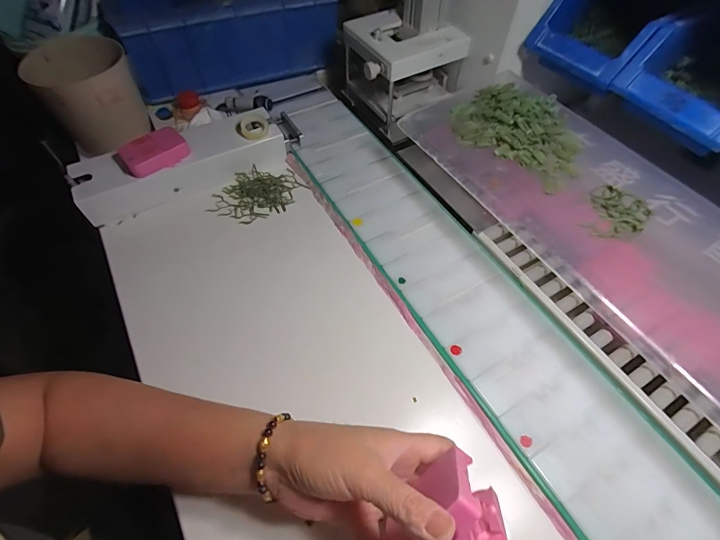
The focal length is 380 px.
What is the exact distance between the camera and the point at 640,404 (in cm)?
35.4

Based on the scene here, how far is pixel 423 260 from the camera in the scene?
17.23 inches

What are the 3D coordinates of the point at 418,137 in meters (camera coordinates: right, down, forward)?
(0.066, -0.149, 0.432)

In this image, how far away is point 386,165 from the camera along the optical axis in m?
0.53

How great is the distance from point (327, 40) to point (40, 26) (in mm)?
423

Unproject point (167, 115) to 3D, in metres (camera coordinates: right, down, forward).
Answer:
(-0.277, -0.223, 0.551)

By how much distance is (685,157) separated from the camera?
55.4cm

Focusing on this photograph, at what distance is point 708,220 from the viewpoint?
344 millimetres

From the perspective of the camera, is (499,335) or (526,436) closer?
(526,436)

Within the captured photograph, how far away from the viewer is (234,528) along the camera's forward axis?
0.986 feet

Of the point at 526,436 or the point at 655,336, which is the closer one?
the point at 526,436

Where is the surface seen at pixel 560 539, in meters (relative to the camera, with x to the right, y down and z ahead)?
(0.156, 0.211, 0.299)

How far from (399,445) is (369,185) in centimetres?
33.8

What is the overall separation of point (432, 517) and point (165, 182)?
0.46m

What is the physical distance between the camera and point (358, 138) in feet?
1.84

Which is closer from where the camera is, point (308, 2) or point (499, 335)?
point (499, 335)

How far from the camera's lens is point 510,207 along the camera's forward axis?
36.5 centimetres

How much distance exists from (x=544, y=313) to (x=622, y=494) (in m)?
0.17

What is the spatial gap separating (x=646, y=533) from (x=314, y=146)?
1.778ft

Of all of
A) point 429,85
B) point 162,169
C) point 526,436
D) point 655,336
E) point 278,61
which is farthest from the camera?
point 278,61

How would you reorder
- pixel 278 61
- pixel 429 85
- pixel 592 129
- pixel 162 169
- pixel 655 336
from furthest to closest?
pixel 278 61
pixel 429 85
pixel 162 169
pixel 592 129
pixel 655 336

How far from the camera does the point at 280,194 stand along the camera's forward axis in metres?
0.51

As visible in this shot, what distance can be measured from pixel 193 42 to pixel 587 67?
0.55 meters
